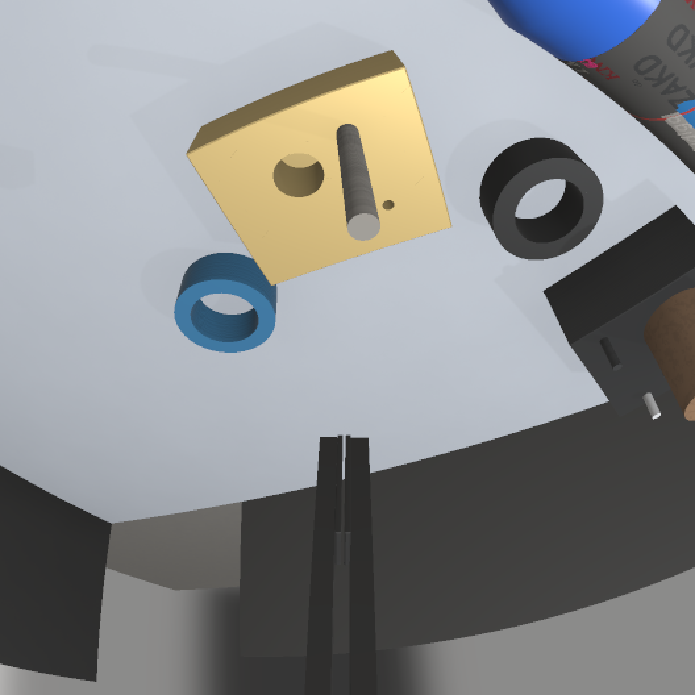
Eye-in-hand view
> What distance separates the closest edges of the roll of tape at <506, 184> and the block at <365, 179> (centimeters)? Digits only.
2
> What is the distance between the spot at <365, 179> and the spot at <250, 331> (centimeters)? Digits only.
12
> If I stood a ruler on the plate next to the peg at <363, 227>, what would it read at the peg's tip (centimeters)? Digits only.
6
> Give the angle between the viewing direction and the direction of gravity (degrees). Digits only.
49
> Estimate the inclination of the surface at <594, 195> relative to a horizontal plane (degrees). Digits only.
0
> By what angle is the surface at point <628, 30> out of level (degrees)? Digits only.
23
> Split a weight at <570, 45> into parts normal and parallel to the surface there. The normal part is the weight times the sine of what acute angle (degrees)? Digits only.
32
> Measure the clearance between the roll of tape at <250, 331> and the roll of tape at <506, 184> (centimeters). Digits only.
10
